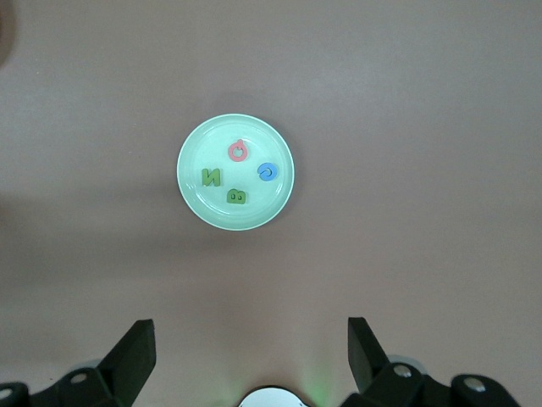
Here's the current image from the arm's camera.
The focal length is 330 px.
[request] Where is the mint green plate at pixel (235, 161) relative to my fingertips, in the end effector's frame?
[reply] 5.0 centimeters to the left, 8.7 centimeters up and 41.9 centimeters forward
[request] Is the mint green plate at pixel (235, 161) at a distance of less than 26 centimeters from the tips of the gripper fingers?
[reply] no
